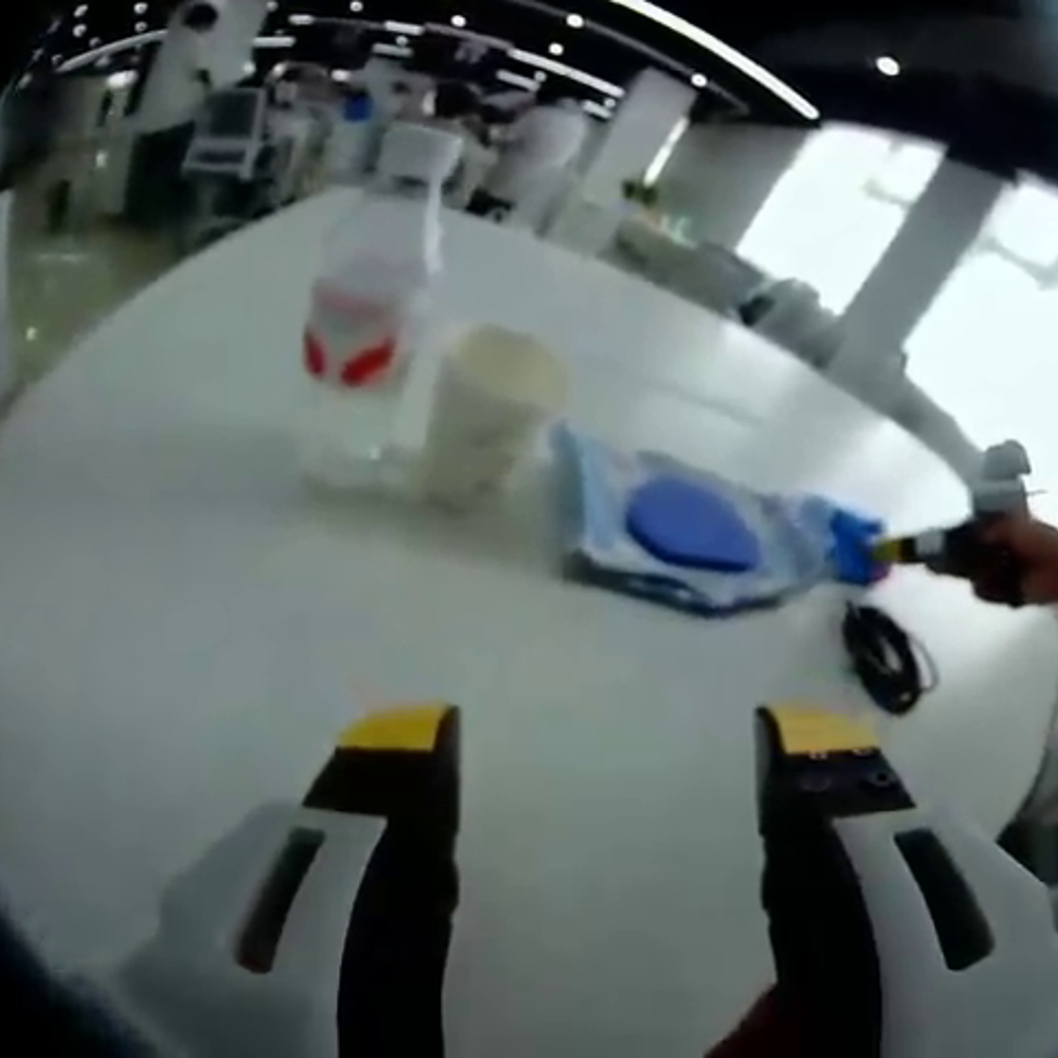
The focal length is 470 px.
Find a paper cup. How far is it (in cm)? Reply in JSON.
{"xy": [490, 424], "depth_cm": 19.7}
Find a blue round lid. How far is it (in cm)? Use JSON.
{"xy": [682, 519], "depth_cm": 30.5}
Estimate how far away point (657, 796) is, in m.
0.176
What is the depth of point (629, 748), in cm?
18.8
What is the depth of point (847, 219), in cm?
269.3
